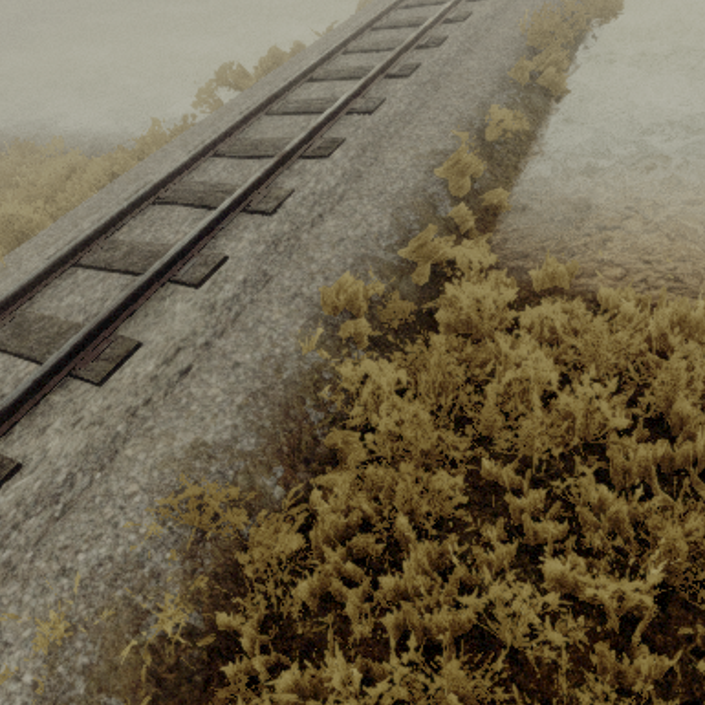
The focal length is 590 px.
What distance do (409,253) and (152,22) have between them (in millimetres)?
23391

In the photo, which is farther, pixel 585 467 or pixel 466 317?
pixel 466 317

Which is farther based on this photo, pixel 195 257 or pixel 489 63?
pixel 489 63

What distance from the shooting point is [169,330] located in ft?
18.2

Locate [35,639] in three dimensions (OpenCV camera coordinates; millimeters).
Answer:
(-1885, 1678, 3639)

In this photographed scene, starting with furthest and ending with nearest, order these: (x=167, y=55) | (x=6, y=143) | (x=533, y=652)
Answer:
1. (x=167, y=55)
2. (x=6, y=143)
3. (x=533, y=652)

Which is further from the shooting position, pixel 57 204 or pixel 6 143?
pixel 6 143

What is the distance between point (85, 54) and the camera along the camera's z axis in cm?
2092

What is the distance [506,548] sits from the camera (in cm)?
393

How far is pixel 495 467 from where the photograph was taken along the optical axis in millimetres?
4467

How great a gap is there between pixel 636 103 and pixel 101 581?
943 cm

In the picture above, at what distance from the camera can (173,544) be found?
4.16 meters

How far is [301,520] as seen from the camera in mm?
4063

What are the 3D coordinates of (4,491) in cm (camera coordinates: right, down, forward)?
(-264, 103, 451)

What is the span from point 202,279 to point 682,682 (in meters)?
4.90

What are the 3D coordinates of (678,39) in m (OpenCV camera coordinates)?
(6.15, -5.94, 10.64)

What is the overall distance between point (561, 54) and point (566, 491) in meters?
7.97

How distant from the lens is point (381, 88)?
29.8ft

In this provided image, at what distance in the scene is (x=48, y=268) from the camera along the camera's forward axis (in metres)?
6.54

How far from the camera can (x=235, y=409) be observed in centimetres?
489

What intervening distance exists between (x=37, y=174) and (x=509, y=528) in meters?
10.5

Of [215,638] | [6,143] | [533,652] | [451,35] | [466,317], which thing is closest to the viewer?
[533,652]
